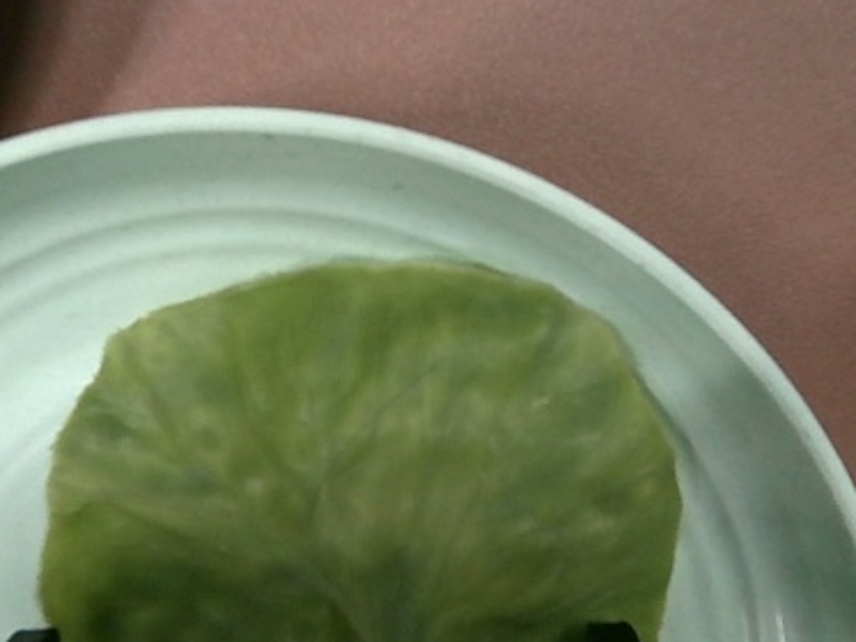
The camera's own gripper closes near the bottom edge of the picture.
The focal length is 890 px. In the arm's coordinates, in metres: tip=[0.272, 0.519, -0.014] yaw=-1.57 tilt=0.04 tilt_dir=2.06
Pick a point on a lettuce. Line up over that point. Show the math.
Lettuce: at (359, 562)
Spot straight below the gripper: (328, 636)
Offset right in the picture: about 0.008 m
Offset up in the picture: about 0.026 m
Picture right, in the arm's axes = (cos(yaw), sin(yaw)) = (cos(-1.57), sin(-1.57)) = (0.001, -1.000)
Picture up, in the arm's axes = (-sin(yaw), cos(yaw)) = (1.000, 0.001)
Move = offset right * picture right + offset up * picture up = 0.008 * (0.001, -1.000) + 0.026 * (1.000, 0.001) = (0.026, -0.008) m
New position = tip + move = (0.272, 0.519) + (0.026, -0.008) = (0.298, 0.511) m
Distance to move = sqrt(0.026^2 + (-0.008)^2) = 0.027 m
Already lined up (within 0.02 m)? 0.027 >= 0.02, so no
